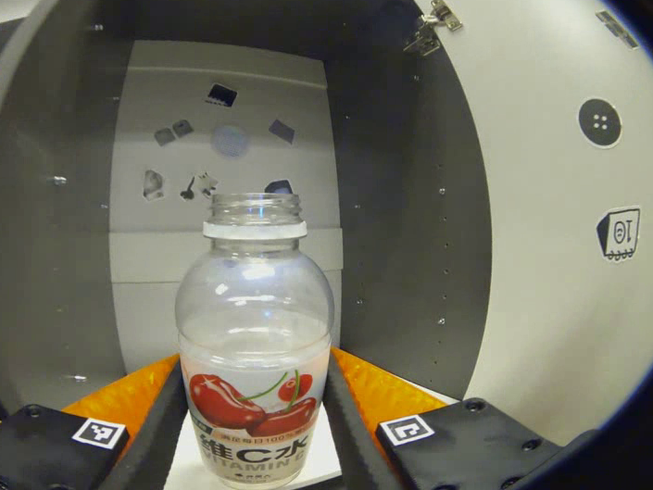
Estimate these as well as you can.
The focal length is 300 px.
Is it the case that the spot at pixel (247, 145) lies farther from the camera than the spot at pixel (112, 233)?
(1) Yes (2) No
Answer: (1)
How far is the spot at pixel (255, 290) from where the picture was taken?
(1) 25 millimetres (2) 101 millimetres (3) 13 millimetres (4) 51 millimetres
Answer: (2)
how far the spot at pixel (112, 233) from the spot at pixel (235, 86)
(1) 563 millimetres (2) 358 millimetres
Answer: (2)
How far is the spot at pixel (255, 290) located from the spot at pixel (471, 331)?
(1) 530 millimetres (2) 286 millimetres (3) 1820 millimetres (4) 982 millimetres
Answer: (2)
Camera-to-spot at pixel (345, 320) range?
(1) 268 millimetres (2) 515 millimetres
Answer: (2)
